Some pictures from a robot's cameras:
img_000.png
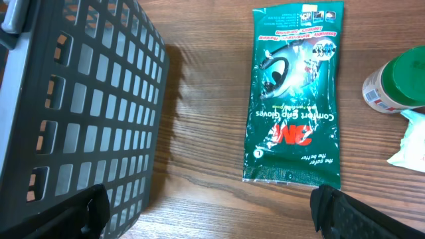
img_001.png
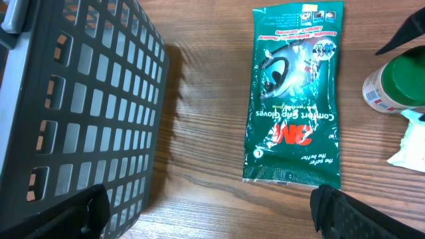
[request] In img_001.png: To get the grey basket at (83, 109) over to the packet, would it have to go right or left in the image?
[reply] right
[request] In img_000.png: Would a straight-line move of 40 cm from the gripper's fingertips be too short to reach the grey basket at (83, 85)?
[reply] No.
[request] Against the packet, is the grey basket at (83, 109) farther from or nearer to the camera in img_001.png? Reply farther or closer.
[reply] closer
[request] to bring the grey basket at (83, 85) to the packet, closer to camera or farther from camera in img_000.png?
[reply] farther
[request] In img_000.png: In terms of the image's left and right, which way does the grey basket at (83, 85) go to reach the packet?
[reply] right
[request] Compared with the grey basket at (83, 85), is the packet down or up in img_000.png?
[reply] down
